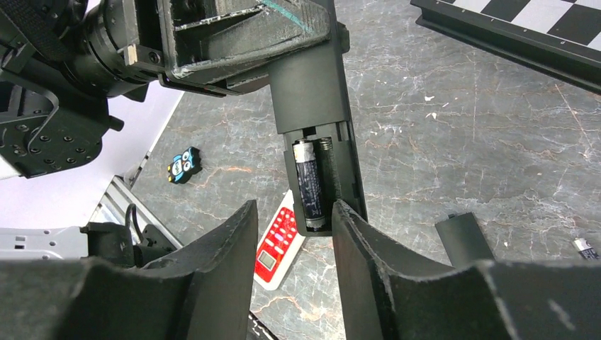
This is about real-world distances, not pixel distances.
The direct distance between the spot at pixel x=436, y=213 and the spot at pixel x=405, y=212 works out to 3.3 centimetres.
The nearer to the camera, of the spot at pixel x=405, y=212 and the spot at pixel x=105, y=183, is the spot at pixel x=405, y=212.
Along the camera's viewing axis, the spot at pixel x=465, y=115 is 34.7 centimetres out.
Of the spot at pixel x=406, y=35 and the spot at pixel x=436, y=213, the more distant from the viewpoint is the spot at pixel x=406, y=35.
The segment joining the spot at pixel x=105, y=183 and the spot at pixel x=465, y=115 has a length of 73.4 centimetres.
